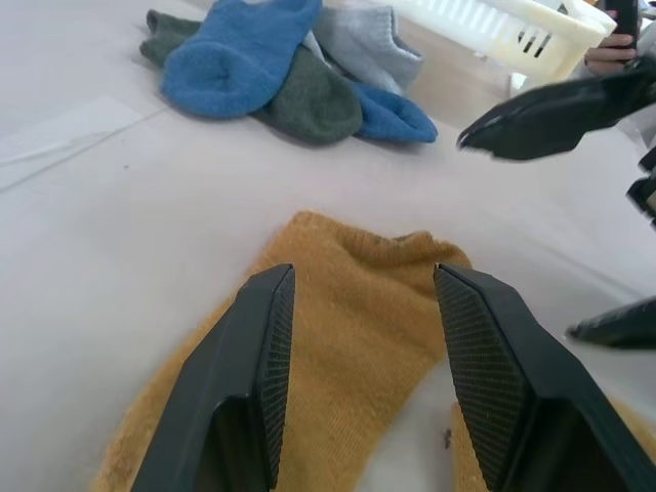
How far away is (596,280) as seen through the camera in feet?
0.834

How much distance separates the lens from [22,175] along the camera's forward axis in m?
0.187

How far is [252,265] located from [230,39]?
0.618 feet

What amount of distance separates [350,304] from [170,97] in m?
0.179

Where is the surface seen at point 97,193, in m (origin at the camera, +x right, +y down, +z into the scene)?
(-0.110, -0.027, 0.192)

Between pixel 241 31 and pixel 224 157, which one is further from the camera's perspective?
pixel 241 31

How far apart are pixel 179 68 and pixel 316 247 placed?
0.162m

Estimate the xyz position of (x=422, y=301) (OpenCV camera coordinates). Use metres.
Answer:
(0.043, 0.024, 0.183)

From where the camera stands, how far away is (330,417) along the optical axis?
0.144m

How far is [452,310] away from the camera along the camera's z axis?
0.308 feet

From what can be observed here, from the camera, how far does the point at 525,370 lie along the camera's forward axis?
0.062 m

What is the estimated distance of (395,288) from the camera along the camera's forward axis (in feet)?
0.606

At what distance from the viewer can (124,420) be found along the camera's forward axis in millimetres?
126

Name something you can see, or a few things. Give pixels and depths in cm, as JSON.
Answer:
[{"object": "mustard sock", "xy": [349, 338], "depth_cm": 16.7}]

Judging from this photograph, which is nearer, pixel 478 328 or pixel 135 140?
pixel 478 328

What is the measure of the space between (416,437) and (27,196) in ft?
0.638

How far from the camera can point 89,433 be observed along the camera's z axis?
122mm

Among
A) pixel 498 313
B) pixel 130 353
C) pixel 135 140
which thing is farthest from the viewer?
pixel 135 140
